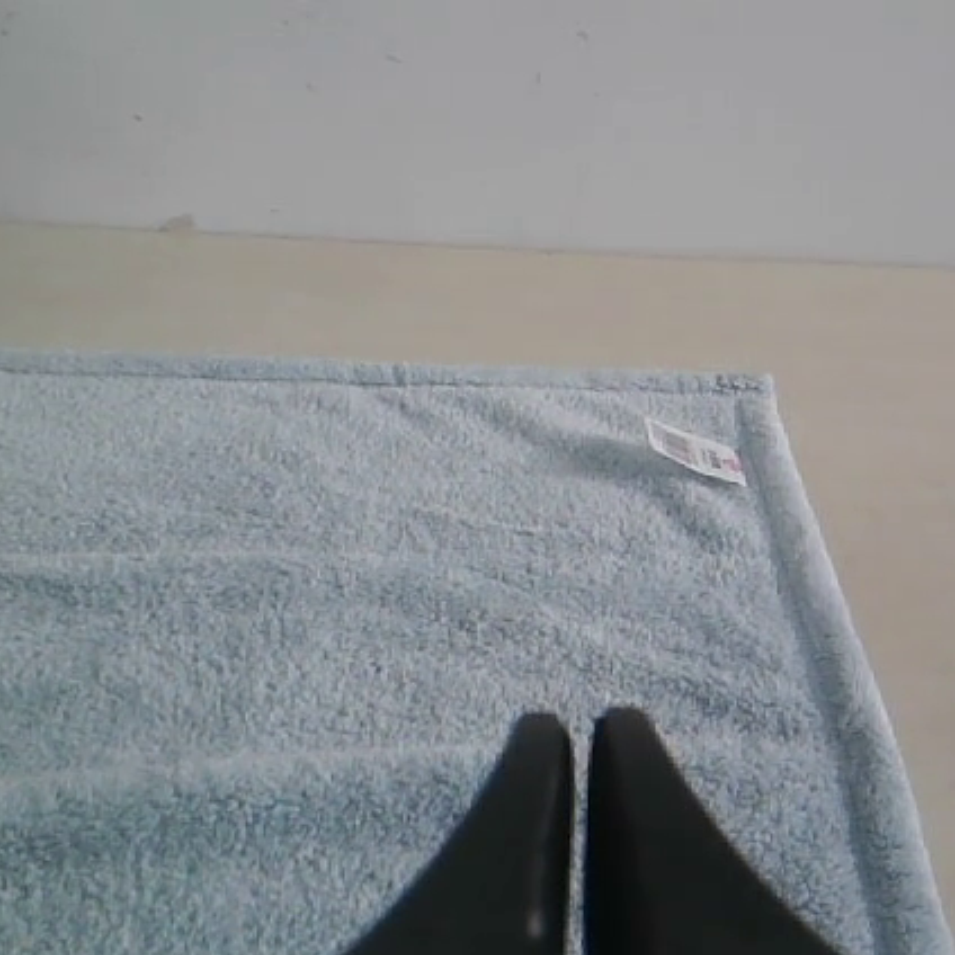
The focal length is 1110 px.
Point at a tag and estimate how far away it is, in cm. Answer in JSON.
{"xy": [712, 460], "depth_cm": 48.1}
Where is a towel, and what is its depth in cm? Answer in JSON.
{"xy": [221, 618], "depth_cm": 37.9}
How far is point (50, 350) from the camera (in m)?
0.521
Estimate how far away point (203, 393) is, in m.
0.501
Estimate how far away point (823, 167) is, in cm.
63.5
